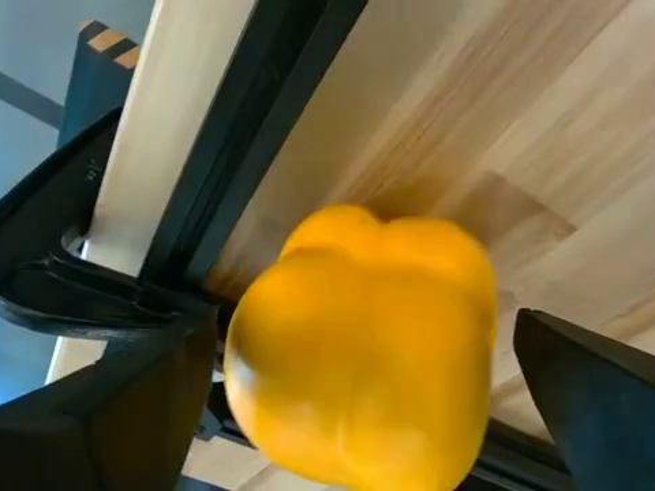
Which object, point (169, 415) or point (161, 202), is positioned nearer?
point (169, 415)

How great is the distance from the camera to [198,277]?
0.150 m

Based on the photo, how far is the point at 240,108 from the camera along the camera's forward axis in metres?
0.109

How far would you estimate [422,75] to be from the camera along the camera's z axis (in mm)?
119

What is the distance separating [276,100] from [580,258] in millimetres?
117

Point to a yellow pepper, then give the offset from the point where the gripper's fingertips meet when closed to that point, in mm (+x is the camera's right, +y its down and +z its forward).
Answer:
[359,348], offset (-3, 3, -12)

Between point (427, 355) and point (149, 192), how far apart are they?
10.1cm

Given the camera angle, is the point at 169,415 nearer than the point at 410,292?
Yes

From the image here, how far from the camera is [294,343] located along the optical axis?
3.89 inches

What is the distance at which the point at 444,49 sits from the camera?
115 millimetres

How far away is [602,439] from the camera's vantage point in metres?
0.076

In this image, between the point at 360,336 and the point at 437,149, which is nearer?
the point at 360,336

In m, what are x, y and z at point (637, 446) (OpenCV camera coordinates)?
(0.049, 0.032, 0.068)

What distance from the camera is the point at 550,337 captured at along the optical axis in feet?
0.295

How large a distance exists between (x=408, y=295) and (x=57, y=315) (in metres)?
0.107

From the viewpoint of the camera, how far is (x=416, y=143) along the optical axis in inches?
5.22

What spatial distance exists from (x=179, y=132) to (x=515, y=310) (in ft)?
0.450

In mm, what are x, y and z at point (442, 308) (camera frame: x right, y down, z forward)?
(26, 14, 100)
